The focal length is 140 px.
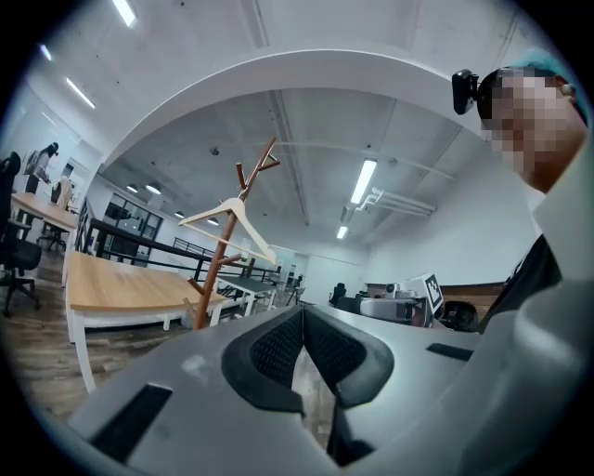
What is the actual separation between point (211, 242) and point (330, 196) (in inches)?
240.10

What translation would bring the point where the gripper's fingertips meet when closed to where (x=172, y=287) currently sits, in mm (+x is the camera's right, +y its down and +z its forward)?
(-1046, 361, 772)

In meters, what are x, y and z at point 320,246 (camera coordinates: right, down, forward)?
(0.911, 0.398, 5.757)

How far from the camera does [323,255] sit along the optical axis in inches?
224.01

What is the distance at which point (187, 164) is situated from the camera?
3.526 meters

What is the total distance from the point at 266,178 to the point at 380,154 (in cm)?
292.2

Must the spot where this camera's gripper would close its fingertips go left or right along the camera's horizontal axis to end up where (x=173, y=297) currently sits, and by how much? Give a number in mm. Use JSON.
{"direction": "left", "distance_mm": 877}

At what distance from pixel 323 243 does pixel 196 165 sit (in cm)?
543.7

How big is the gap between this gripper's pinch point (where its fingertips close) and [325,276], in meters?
5.792

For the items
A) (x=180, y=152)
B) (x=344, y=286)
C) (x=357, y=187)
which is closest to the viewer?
(x=357, y=187)

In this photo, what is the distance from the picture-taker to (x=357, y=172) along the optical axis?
8.546 feet

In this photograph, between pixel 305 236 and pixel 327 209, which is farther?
pixel 305 236

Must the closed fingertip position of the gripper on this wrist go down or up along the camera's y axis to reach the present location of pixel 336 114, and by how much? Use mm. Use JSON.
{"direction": "up", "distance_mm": 1835}

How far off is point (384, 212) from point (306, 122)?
2.838 meters

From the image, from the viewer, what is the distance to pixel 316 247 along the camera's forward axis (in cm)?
577.4

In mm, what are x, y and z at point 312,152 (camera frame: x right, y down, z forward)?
(264, -1643, 2485)

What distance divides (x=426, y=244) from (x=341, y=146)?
92.02 inches

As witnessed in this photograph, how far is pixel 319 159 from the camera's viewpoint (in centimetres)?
260.4

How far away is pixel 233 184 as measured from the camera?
4.361 meters

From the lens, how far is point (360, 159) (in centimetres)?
228.3

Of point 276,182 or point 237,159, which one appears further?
point 276,182

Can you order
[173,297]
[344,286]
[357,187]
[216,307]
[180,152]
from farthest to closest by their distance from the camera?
[344,286]
[180,152]
[357,187]
[216,307]
[173,297]

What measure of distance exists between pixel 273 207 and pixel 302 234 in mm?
1649

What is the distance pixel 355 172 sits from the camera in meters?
2.632

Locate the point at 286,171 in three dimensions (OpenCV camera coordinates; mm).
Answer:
(-304, -1615, 3249)

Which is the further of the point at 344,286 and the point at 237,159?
the point at 344,286

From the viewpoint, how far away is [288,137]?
6.910 feet
